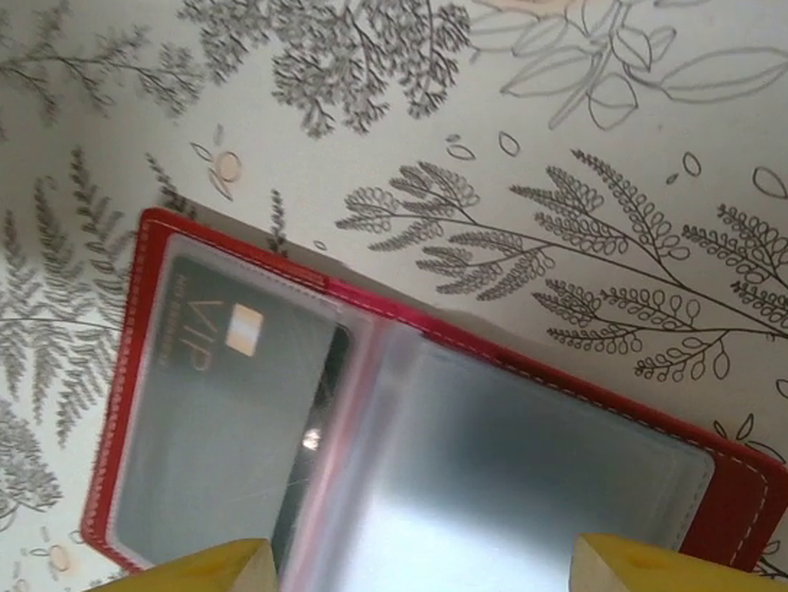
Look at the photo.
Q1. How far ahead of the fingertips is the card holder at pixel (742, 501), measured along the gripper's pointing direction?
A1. It's 1.2 cm.

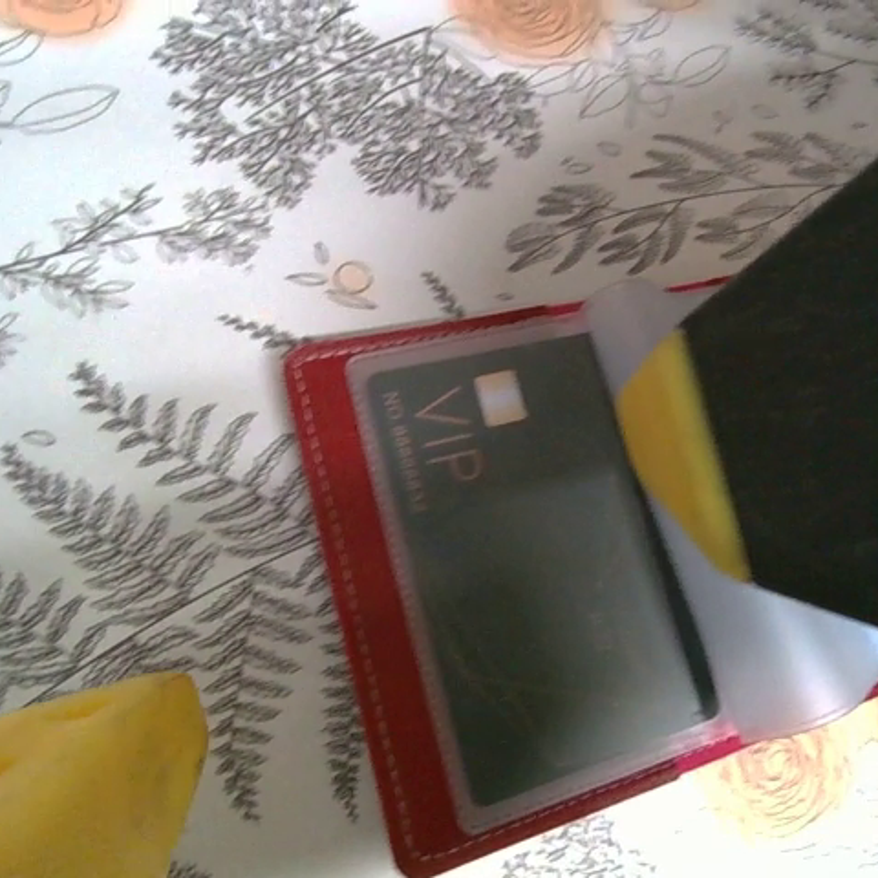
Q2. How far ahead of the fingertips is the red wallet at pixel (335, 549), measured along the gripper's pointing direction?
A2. It's 4.6 cm.

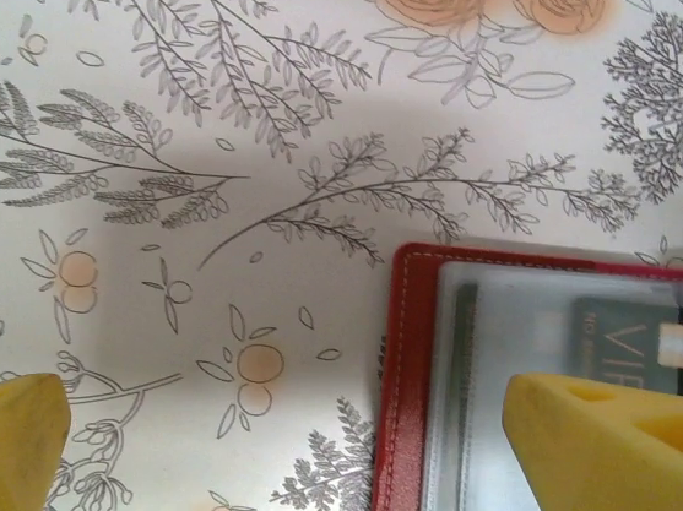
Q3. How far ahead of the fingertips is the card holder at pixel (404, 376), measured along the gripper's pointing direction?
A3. It's 3.2 cm.

